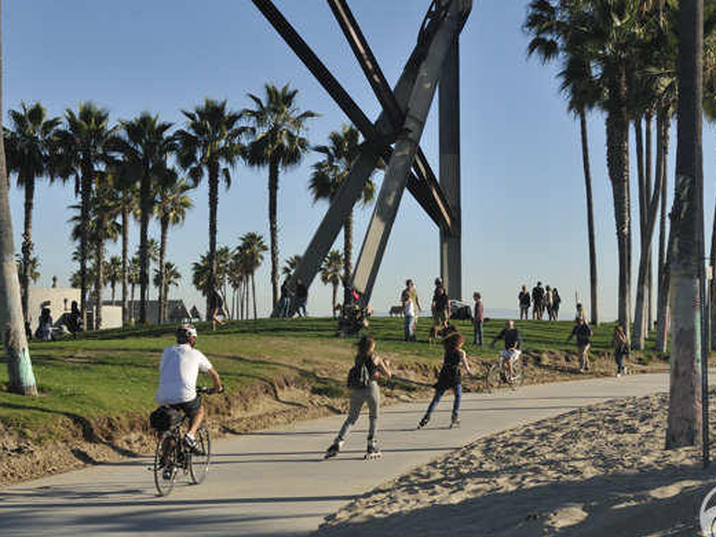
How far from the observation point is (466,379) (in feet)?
76.2

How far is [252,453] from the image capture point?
12.4m

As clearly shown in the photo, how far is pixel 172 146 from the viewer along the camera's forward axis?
46.4 metres

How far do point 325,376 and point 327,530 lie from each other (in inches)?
499

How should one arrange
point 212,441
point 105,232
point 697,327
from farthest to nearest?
point 105,232, point 212,441, point 697,327

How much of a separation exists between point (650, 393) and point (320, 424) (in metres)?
8.48

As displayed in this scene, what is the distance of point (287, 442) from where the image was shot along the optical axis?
44.5ft

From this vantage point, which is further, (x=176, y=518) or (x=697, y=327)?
(x=697, y=327)

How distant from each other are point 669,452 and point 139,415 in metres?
8.00

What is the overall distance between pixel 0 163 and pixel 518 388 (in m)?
14.2

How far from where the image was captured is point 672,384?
35.6 feet

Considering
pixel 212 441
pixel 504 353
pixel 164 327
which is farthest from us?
pixel 164 327

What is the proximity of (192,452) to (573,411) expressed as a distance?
911 centimetres

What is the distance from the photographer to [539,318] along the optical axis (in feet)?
147

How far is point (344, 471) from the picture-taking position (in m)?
10.9

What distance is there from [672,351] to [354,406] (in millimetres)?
4275

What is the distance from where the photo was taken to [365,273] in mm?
30968

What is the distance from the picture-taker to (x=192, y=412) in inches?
378

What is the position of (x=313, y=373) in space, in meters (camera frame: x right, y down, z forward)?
(-1.06, 2.49, 20.16)

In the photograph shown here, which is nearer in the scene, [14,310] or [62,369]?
[14,310]

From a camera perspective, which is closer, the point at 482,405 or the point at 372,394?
the point at 372,394

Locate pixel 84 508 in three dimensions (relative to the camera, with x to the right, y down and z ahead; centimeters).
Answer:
(-278, 244, 860)

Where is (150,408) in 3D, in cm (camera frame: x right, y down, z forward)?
(-346, 233, 1413)
